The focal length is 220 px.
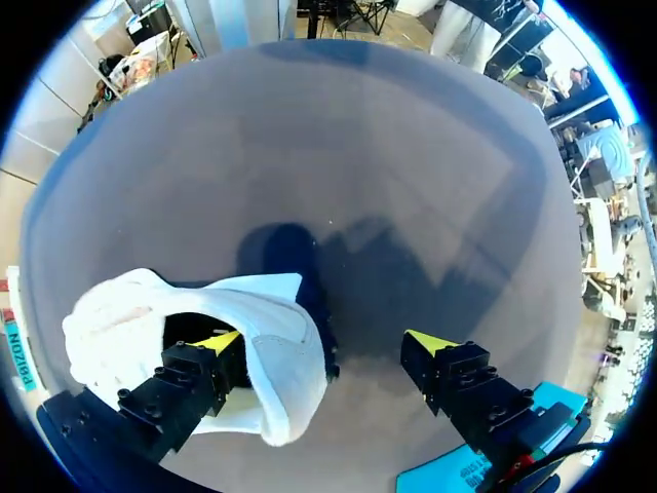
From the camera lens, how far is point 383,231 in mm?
189

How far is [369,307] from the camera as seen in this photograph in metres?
0.183

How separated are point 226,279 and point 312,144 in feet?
0.473

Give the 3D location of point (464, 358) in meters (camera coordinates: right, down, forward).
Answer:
(0.052, 0.040, 0.062)

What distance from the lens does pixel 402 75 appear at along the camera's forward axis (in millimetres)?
206

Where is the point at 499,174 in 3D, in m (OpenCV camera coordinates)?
(0.236, -0.106, 0.213)

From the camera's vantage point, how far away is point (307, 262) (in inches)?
7.10

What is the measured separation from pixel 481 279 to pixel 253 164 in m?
0.268

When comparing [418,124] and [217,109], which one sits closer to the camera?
[217,109]

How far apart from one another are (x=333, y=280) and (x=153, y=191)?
20.7 cm

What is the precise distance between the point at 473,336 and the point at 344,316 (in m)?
0.160

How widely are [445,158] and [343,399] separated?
0.903ft

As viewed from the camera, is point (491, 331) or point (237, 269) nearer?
point (237, 269)

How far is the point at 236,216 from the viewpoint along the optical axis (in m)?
0.176

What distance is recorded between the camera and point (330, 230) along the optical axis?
0.184 metres

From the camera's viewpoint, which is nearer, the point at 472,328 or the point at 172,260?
the point at 172,260

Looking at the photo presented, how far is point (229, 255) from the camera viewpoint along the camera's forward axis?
6.84 inches

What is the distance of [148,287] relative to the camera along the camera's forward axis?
6.22 inches

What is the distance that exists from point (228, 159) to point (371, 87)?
0.592 feet

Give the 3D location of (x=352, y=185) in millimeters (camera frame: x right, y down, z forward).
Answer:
(23, -59, 188)

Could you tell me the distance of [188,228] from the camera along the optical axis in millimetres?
171
